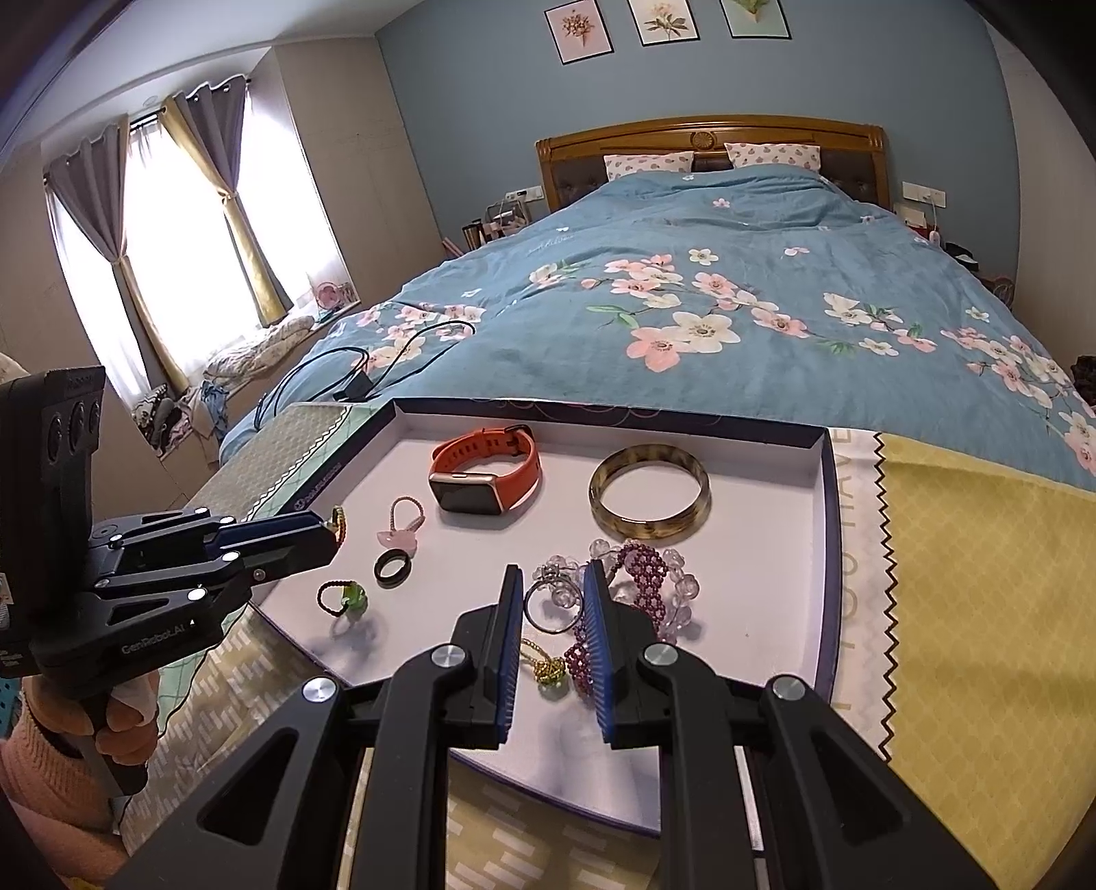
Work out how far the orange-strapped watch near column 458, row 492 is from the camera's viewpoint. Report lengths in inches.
That's 8.8 inches.

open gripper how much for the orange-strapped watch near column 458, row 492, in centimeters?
Roughly 6.2 centimeters.

